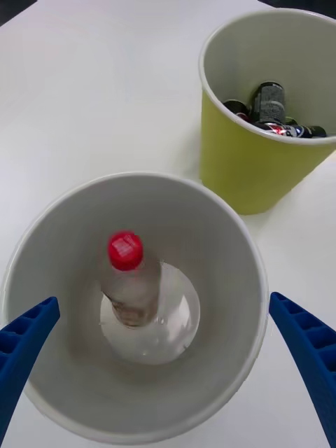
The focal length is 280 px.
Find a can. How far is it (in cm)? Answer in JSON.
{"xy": [269, 101], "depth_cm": 39.3}
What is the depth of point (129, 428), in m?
0.185
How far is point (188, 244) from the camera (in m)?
0.343
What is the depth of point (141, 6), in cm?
72.1
